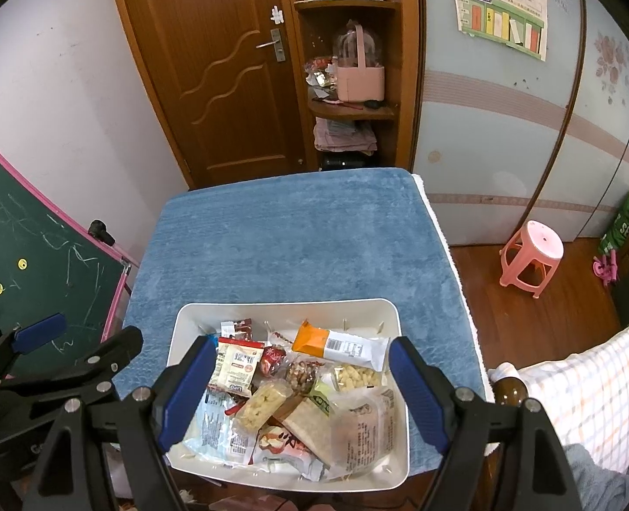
Operator: Is it pixel (277, 359) or pixel (429, 130) that's farther from the camera?
Robot: Pixel (429, 130)
Operator: Is it pixel (204, 463) or pixel (447, 359) that's farther from the camera?
Robot: Pixel (447, 359)
Operator: Is it pixel (401, 132) or pixel (433, 386) that's farther from the camera?
Robot: Pixel (401, 132)
Operator: From pixel (277, 359), how far is pixel (204, 463)?
Robot: 7.8 in
Operator: From this vantage point, how far off is pixel (118, 237)?
Robot: 39.1 in
Operator: I'm wondering how far pixel (433, 386) is from pixel (118, 237).
Robot: 52.2 in
